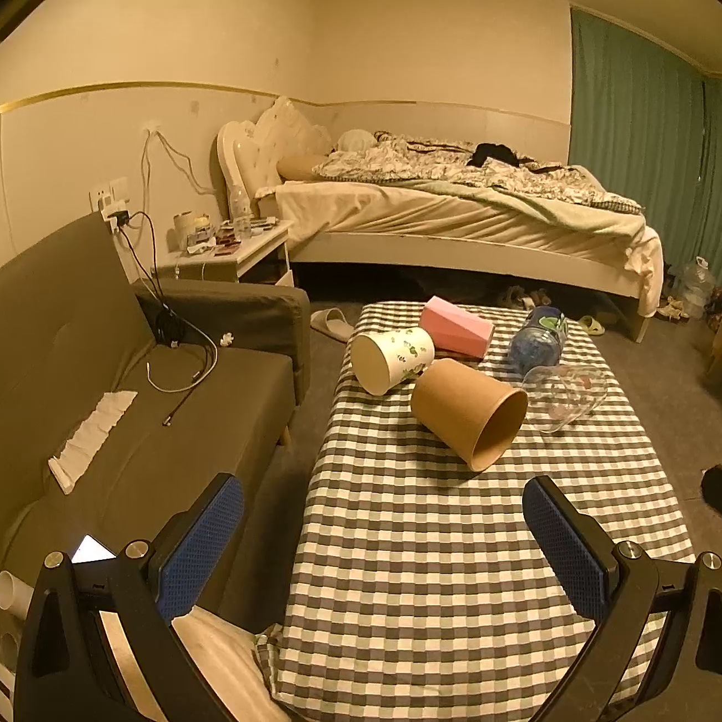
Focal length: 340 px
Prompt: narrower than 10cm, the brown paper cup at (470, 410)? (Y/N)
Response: Y

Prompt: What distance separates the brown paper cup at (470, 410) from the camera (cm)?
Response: ~28.5cm

